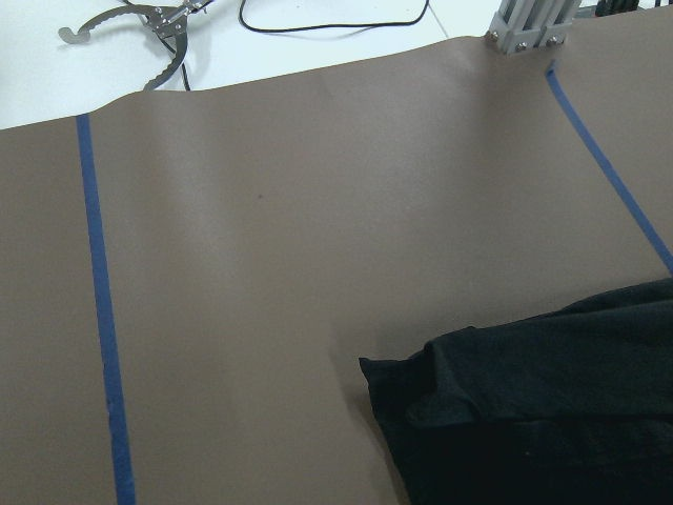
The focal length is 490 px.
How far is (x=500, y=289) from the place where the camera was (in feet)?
1.143

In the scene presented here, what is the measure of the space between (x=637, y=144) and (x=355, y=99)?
0.794 ft

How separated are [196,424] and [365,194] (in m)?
0.202

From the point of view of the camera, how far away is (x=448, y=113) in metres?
0.419

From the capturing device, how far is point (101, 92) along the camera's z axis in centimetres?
54.8

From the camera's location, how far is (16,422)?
11.63 inches

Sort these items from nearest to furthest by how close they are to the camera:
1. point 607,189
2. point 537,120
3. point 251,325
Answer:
point 251,325
point 607,189
point 537,120

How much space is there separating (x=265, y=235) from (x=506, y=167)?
0.201 metres

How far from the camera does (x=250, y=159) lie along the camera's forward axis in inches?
15.31

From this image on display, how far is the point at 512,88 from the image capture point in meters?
0.434

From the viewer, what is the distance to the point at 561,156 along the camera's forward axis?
0.404 metres

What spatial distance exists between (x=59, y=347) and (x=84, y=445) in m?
0.066

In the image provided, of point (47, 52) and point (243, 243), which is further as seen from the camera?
point (47, 52)

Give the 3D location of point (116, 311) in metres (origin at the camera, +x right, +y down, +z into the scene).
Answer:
(-0.148, 0.038, 0.328)

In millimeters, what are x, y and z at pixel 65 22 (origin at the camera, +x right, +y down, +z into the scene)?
(-331, -284, 593)

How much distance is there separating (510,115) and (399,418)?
0.902 feet

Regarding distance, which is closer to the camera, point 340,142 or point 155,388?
point 155,388

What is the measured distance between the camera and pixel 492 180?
1.279 ft

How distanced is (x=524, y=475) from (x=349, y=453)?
10.2 cm

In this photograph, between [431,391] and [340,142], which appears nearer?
[431,391]

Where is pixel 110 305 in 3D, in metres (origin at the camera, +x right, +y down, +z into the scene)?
(-0.153, 0.034, 0.330)

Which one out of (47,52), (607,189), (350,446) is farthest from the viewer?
(47,52)

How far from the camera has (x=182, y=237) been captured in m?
0.355
